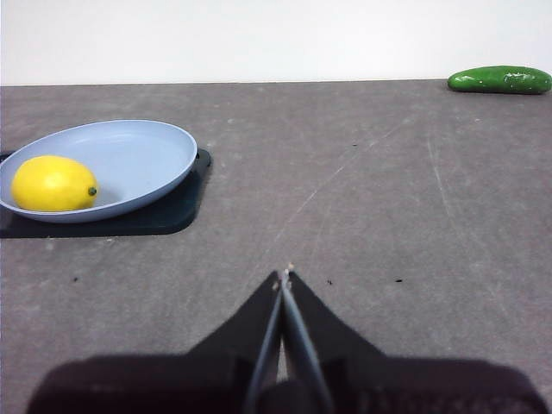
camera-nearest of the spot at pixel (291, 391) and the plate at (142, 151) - the spot at pixel (291, 391)
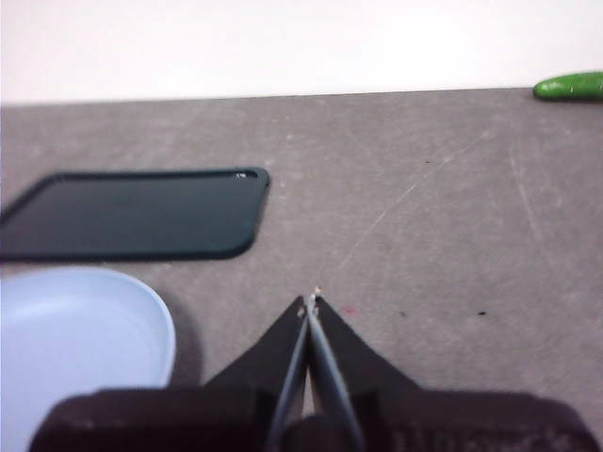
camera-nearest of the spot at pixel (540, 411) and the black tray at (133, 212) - the spot at pixel (540, 411)
